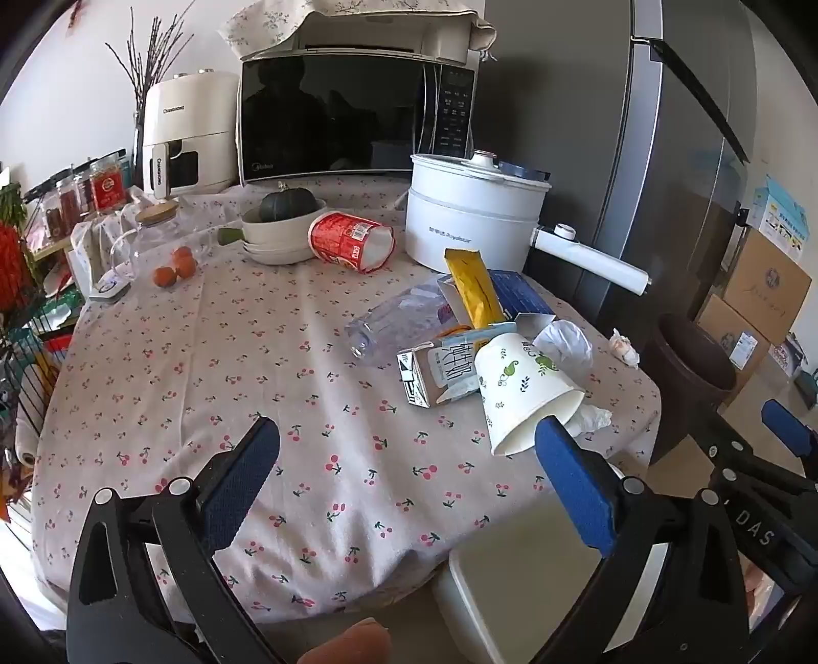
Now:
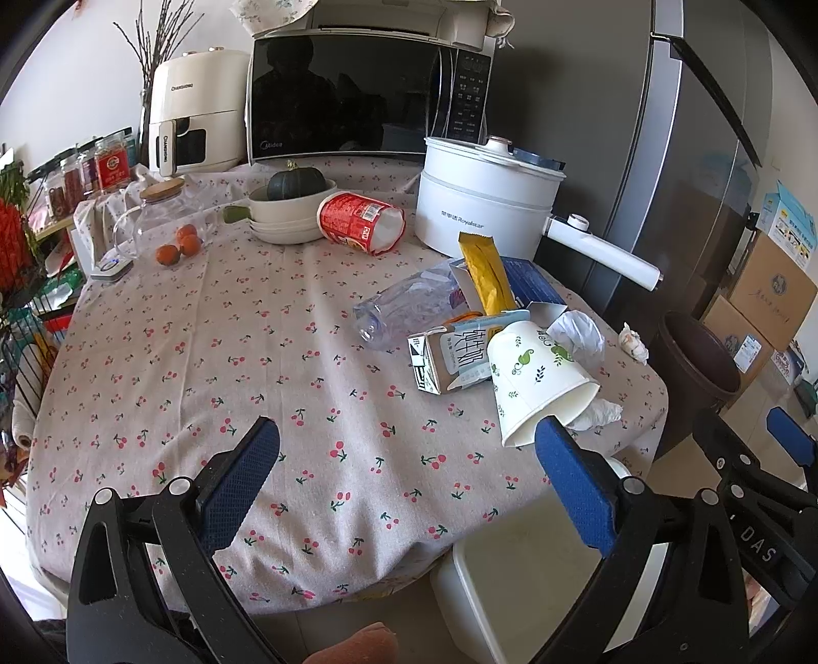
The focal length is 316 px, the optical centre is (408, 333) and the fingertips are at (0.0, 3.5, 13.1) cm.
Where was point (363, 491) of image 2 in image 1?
[358, 501]
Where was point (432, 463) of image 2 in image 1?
[423, 473]
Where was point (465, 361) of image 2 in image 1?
[453, 374]
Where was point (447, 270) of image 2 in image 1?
[435, 286]
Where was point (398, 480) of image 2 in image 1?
[391, 491]
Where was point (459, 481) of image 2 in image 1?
[450, 490]
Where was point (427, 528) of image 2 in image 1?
[420, 536]
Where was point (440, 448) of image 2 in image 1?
[431, 459]
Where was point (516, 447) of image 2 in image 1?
[506, 455]
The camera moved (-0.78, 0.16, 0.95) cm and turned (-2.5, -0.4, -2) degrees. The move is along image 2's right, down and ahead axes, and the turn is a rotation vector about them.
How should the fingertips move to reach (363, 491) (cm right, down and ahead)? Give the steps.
Match in image 1: (358, 501)
Lens distortion: too large to triangulate
Depth by eye ≈ 19.3 cm
Right of the camera ≈ -3.0 cm
Down from the camera ≈ 10.6 cm
From the fingertips = (right, down, depth) − fingertips = (-3.0, 10.6, 19.3) − (0.0, 3.5, 13.1) = (-3.0, 7.1, 6.2) cm
If I closed now, would that point be between the fingertips? no
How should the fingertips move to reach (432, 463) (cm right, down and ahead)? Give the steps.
Match in image 1: (423, 473)
Lens distortion: small
Without the rotation = (423, 473) rotated by (2.5, 0.4, 2) degrees = (420, 457)
Parallax in x = 420 − 432 = -12 px
Pixels from centre = 420 − 408 = 12 px
Depth = (focal length × move right − pixels from centre × move ahead) ÷ parallax = (316 × (-0.78) − 12 × 0.95) ÷ (-12) = (-246.48 − 11.4) ÷ (-12) = -257.88 ÷ (-12) = 21.5 cm
Right of the camera ≈ 1.7 cm
Down from the camera ≈ 9.3 cm
From the fingertips = (right, down, depth) − fingertips = (1.7, 9.3, 21.5) − (0.0, 3.5, 13.1) = (1.7, 5.8, 8.4) cm
If I closed now, would that point be between the fingertips? no
